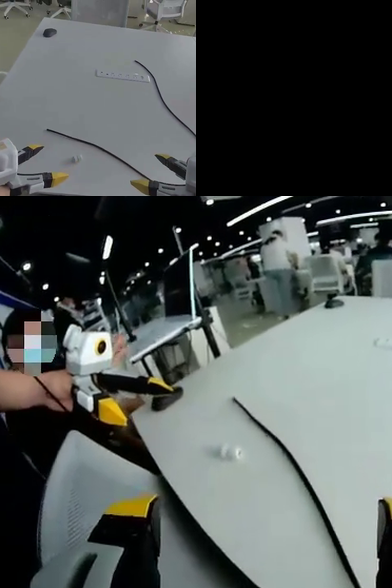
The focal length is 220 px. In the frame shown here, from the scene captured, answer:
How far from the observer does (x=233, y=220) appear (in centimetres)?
405.9

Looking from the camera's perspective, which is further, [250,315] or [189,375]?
[250,315]

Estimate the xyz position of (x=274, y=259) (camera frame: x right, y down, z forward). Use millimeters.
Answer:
(1136, -2191, 3027)

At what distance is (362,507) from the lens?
0.173m

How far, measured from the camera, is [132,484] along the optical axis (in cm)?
36.2

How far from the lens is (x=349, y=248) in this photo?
2372 mm

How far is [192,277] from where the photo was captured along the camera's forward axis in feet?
2.145

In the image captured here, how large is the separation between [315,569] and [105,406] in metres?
0.328

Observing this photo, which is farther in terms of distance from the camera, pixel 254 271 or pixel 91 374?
pixel 254 271

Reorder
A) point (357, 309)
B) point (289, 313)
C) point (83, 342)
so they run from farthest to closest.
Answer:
point (289, 313)
point (357, 309)
point (83, 342)

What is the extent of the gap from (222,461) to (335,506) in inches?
7.49

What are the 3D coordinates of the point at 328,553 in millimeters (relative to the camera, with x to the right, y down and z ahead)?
(121, 171, 154)

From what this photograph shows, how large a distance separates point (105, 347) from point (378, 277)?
1.233 meters

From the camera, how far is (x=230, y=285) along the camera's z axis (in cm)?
487.6

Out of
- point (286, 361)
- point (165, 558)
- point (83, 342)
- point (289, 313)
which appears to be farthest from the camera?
point (289, 313)

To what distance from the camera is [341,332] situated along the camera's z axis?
1.889 feet

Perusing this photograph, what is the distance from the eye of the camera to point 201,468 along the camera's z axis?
35.7 cm

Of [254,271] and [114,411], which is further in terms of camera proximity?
[254,271]

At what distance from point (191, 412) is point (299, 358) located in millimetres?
311

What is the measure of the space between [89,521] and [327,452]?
0.335m

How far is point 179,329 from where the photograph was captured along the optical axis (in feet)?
2.287

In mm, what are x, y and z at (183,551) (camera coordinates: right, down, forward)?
(-34, 211, 246)

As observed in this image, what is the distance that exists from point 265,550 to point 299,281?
3.862m
